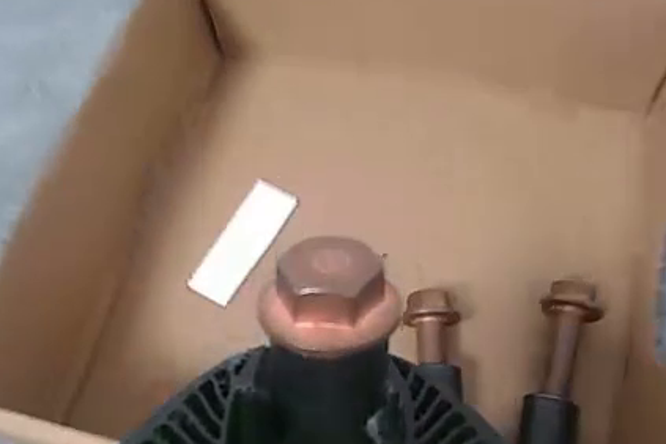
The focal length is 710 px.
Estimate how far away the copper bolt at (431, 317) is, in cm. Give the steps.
Actual size ≈ 2.5 cm
Edge pixels: (431, 288), (431, 362)
Apparent size = 362 - 288 = 74 px
Depth = focal length * actual size / apparent size = 710 * 2.5 / 74 = 24.0 cm
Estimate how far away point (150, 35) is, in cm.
25.6
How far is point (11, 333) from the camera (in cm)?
21.0
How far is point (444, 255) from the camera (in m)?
0.27
